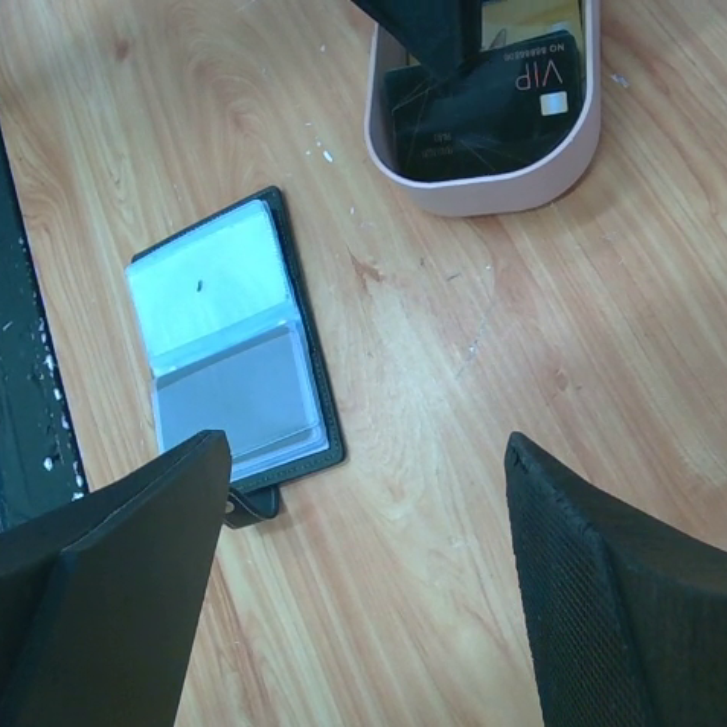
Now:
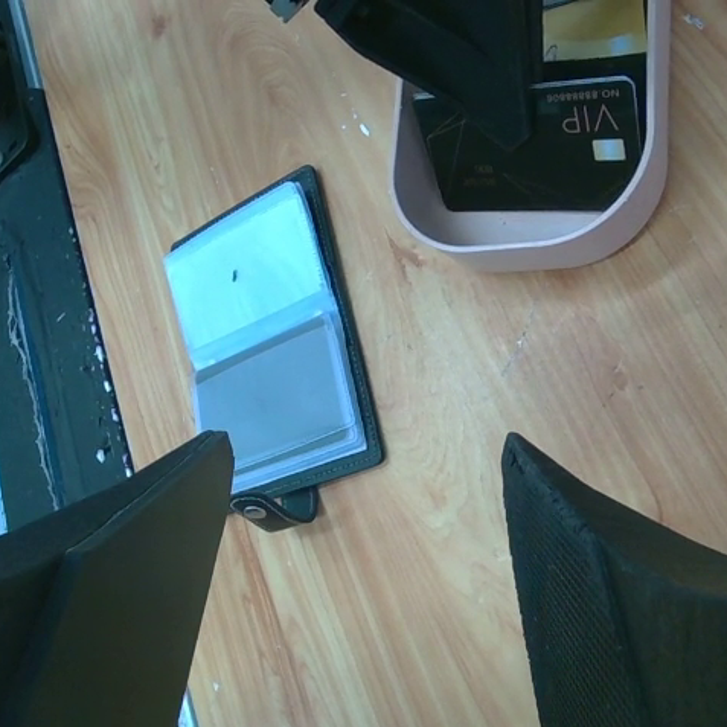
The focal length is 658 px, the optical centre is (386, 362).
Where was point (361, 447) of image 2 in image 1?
[323, 446]
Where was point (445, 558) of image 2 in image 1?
[403, 548]
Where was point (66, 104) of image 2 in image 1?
[19, 117]
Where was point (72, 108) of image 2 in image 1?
[25, 122]
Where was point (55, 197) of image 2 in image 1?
[5, 207]
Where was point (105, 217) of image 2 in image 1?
[60, 228]
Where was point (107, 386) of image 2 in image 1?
[57, 394]
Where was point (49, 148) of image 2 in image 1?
out of view
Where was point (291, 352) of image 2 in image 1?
[256, 358]
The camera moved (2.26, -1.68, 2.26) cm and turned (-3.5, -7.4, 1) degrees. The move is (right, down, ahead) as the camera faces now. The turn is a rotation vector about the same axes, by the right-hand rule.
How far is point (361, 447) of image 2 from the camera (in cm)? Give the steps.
Match in image 1: (323, 446)
Lens distortion: small
Without the rotation = (323, 446) rotated by (3.5, 7.4, -1) degrees = (409, 405)
Shift in x = 409 - 361 = 48 px
Pixels from centre = 409 - 386 = 23 px
Depth = (focal length * move right - pixels from centre * move ahead) / shift = (658 * 2.26 - 23 * 2.26) / 48 = (1487.08 - 51.98) / 48 = 1435.1 / 48 = 29.9 cm
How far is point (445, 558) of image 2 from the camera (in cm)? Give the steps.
Match in image 1: (403, 548)
Lens distortion: small
Without the rotation = (403, 548) rotated by (3.5, 7.4, -1) degrees = (491, 506)
Shift in y = 506 - 558 = -52 px
Pixels from centre = 506 - 362 = 144 px
Depth = (focal length * move down - pixels from centre * move ahead) / shift = (658 * (-1.68) - 144 * 2.26) / (-52) = (-1105.44 - 325.44) / (-52) = -1430.88 / (-52) = 27.5 cm
